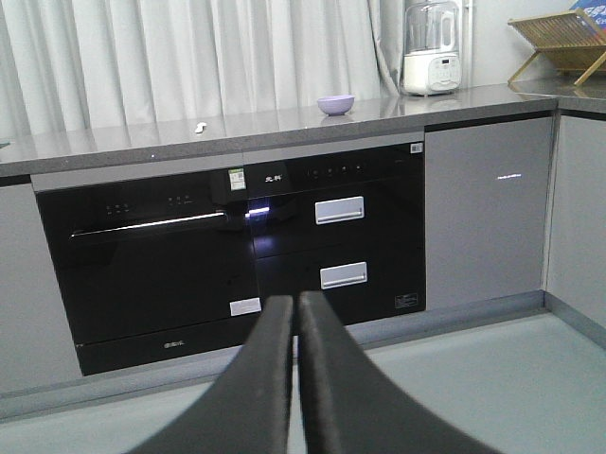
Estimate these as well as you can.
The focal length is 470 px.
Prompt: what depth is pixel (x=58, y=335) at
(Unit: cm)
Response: 144

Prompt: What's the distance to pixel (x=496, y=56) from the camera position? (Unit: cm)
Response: 213

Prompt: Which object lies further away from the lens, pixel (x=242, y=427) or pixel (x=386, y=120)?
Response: pixel (x=386, y=120)

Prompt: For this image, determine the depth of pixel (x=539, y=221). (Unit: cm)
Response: 168

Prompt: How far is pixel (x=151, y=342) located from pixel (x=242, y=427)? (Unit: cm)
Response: 158

